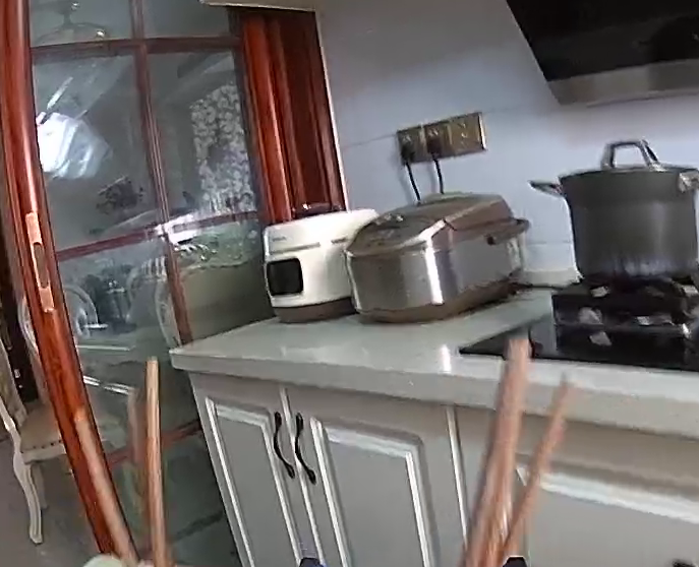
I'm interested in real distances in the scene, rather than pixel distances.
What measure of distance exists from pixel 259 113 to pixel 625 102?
97.8 centimetres

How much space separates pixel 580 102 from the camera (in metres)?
1.097

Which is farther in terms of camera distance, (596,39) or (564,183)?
(596,39)

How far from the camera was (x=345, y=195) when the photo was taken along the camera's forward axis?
1.748 meters

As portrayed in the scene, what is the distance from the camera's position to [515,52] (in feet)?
4.144

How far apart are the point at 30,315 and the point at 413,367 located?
3.075 ft

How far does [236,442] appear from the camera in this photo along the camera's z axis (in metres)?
1.277

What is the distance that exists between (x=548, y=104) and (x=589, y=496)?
33.83 inches

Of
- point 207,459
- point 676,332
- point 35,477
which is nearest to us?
point 676,332

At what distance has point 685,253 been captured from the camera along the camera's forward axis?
78.3 centimetres

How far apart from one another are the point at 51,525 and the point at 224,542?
143.4cm

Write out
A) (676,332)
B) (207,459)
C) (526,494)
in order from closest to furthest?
(526,494) < (676,332) < (207,459)

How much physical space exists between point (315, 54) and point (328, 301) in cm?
79.5

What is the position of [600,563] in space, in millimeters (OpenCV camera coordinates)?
(299, 324, 648)

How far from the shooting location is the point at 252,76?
1.695 metres

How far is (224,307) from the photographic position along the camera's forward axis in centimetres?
168.0

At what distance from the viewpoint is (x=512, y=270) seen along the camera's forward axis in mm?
1190

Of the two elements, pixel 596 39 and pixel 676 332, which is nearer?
pixel 676 332

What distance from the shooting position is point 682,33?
2.842 ft

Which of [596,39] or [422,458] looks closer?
[422,458]

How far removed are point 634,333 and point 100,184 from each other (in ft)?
4.048

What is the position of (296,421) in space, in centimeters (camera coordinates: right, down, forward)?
(-9.3, 23.8, 107.6)

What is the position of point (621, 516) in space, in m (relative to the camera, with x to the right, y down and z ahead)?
(0.304, 0.252, 0.620)
